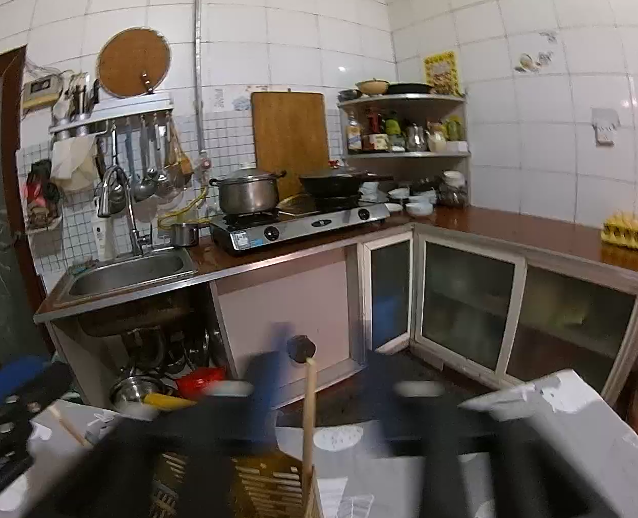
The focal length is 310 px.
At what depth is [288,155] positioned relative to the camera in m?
1.58

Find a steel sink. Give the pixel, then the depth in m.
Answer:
(132, 270), 1.027 m

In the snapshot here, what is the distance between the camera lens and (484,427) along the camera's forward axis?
67mm

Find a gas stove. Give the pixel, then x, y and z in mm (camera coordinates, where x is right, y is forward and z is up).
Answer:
(299, 224), at (-71, 1156, 128)

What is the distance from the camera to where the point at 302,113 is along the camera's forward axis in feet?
5.14

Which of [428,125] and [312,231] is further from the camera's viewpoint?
[428,125]

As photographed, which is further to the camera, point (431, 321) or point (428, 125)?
point (428, 125)

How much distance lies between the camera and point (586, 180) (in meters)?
1.05

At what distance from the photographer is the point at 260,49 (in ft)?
4.50

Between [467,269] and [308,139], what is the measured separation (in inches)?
41.54

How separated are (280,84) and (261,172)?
2.205ft

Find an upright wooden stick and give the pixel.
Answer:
(309, 412)

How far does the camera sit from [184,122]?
1279mm

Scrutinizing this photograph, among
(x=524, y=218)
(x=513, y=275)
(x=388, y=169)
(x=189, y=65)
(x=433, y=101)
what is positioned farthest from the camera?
(x=388, y=169)

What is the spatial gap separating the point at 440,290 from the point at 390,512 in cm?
125.5

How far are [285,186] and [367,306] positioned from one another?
74.9 centimetres

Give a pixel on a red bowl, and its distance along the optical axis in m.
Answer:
(200, 379), 1.136 m

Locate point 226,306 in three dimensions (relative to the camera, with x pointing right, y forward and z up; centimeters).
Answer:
(-31.2, 102.5, -16.3)

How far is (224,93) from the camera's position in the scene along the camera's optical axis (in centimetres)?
134.3

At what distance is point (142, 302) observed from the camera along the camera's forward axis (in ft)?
2.98

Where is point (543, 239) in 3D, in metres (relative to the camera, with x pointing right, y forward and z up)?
(0.848, 0.967, 0.066)

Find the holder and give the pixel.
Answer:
[279,483]
